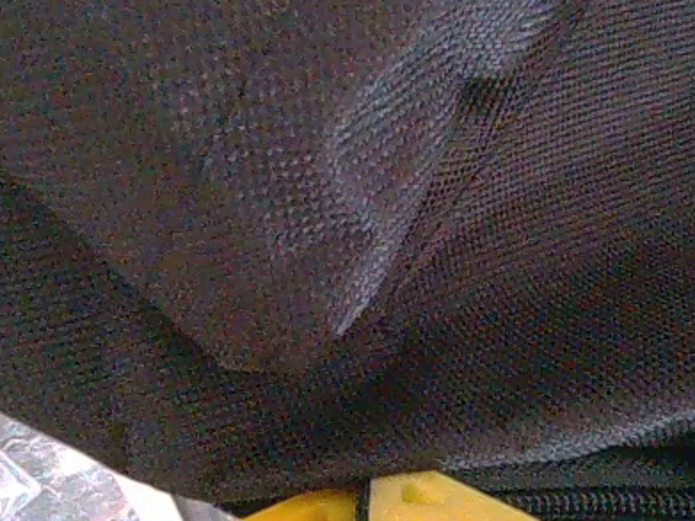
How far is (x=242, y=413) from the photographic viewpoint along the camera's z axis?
0.295ft

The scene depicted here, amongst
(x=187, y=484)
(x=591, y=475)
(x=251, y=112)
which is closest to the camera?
(x=251, y=112)

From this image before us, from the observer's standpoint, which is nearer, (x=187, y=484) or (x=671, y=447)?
(x=187, y=484)

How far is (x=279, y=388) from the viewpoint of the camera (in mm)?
91

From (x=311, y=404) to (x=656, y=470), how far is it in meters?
0.061

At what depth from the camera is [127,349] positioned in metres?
0.089

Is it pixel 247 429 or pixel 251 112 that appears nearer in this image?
pixel 251 112

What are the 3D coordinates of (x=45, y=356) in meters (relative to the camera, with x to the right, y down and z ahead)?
(-0.038, 0.012, 0.088)

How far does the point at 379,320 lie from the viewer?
9.6 cm

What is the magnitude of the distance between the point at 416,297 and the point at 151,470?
1.63 inches

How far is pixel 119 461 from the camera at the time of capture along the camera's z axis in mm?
90

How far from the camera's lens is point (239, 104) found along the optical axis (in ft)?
0.225

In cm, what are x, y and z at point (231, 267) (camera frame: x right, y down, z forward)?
(-1.3, 0.1, 7.8)

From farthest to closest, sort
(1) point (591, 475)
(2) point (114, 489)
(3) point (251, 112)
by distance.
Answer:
(2) point (114, 489), (1) point (591, 475), (3) point (251, 112)

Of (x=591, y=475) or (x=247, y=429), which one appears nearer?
(x=247, y=429)

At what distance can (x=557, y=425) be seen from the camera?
0.089m

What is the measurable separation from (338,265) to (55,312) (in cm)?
3.7

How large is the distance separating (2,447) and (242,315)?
15.0cm

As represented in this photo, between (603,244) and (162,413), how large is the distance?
0.064m

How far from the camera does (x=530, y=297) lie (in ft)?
0.318

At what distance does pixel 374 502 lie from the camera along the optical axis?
80 millimetres

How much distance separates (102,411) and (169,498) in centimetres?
11.8

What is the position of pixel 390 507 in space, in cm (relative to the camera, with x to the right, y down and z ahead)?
(0.5, 2.8, 7.9)
